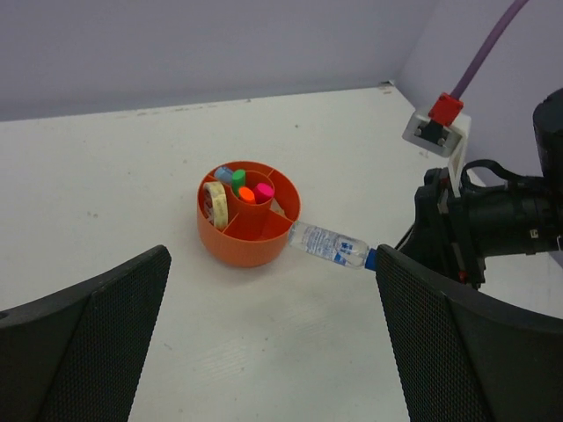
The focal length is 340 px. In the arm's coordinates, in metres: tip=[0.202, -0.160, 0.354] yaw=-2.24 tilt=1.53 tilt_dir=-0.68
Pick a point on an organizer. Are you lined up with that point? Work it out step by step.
Organizer: at (242, 247)
Spot straight below the gripper: (219, 413)
Error right in the picture ≈ 0.004 m
Error up in the picture ≈ 0.183 m
Picture right, in the arm's axes = (cos(yaw), sin(yaw)) = (cos(-2.24), sin(-2.24)) = (-0.620, -0.784)
Picture up, in the arm's axes = (-sin(yaw), cos(yaw)) = (0.784, -0.620)
Move = error right × picture right + error up × picture up = 0.004 × (-0.620, -0.784) + 0.183 × (0.784, -0.620) = (0.141, -0.117) m
Goal = tip + move = (0.202, -0.160) + (0.141, -0.117) = (0.343, -0.277) m
Distance to move = √(0.141² + (-0.117)²) = 0.183 m
Lined up (within 0.02 m)? 0.183 ≥ 0.02, so no
